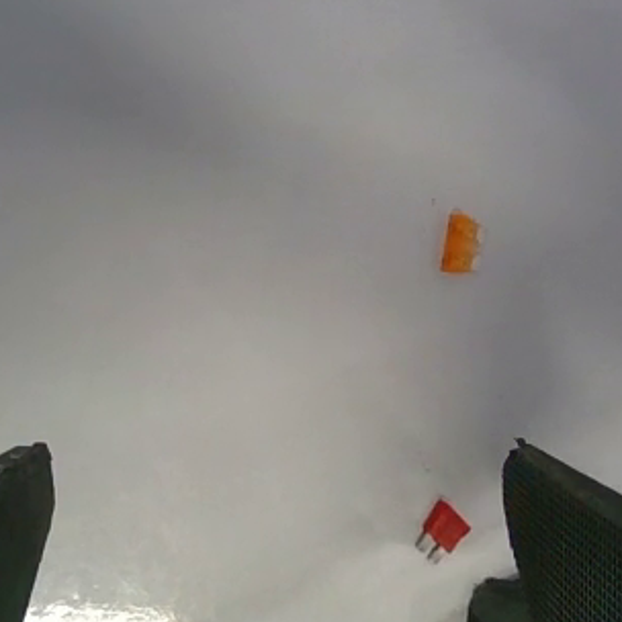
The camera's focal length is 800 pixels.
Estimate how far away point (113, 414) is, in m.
0.204
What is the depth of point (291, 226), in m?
0.226
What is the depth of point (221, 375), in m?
0.221
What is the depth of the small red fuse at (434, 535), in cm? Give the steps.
True span ≈ 1.9 cm
Edges: (421, 549), (457, 513)
Span in pixels = √((457 − 421)² + (549 − 513)²) = 51 px
Depth = focal length × true span ÷ span in pixels = 800 × 1.9 ÷ 51 = 29.8 cm
